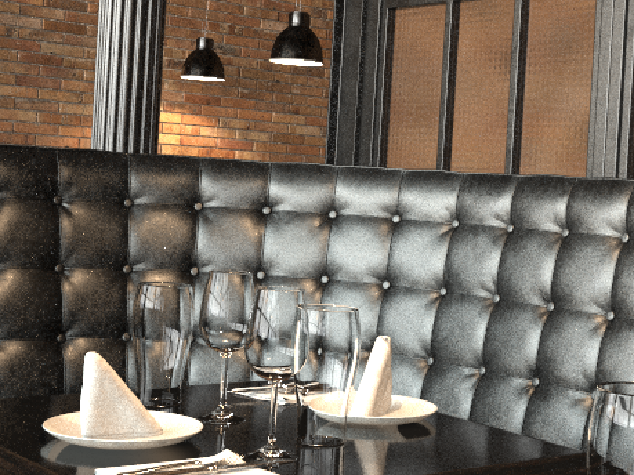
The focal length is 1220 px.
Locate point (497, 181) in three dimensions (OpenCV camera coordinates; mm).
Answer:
(445, -137, 2989)

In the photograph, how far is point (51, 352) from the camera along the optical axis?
3122 millimetres

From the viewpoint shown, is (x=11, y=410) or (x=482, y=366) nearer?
(x=11, y=410)

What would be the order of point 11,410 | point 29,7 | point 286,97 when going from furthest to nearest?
point 286,97, point 29,7, point 11,410

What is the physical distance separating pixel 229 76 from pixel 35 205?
220 inches

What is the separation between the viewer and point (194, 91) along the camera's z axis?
27.7 feet

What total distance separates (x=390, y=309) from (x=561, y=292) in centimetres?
53

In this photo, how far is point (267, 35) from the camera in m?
8.75

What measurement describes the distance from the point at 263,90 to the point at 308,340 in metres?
7.11

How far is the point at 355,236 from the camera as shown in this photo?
3.21 m

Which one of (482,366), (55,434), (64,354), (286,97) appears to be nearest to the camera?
(55,434)

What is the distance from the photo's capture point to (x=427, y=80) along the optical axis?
3903mm

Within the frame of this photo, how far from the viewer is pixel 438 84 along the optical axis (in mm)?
3859

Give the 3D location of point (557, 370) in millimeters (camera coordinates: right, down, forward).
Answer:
(533, 297, 2692)

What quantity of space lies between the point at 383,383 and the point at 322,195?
1.17 m

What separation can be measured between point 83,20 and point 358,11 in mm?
4136

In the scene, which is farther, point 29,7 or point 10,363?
point 29,7

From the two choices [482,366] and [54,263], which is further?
[54,263]

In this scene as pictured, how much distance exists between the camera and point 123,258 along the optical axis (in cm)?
324

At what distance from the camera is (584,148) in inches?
132

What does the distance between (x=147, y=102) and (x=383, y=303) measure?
43.4 inches

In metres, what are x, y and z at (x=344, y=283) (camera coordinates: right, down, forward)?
(0.07, 0.12, 3.20)

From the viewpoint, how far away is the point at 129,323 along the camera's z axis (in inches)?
127
